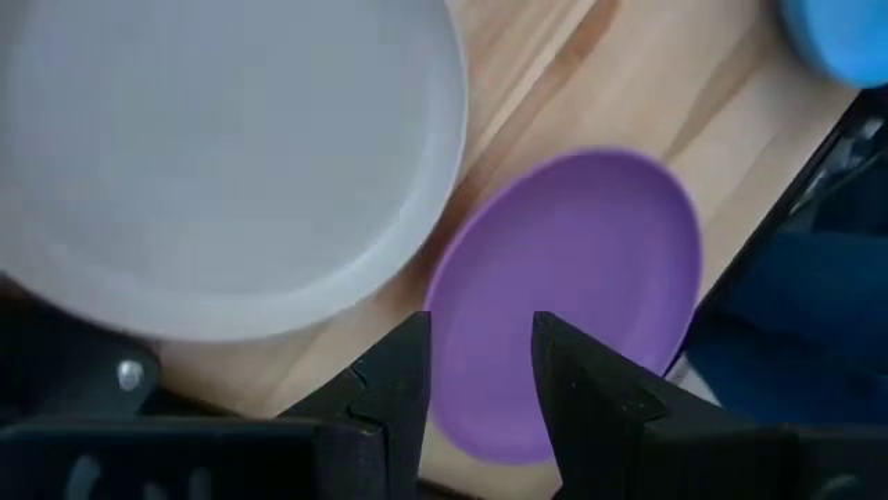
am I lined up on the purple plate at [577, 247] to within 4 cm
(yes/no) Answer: no
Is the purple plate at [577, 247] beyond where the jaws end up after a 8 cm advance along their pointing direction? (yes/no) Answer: yes
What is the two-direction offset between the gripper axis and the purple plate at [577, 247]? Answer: right by 7.0 cm / down by 3.6 cm
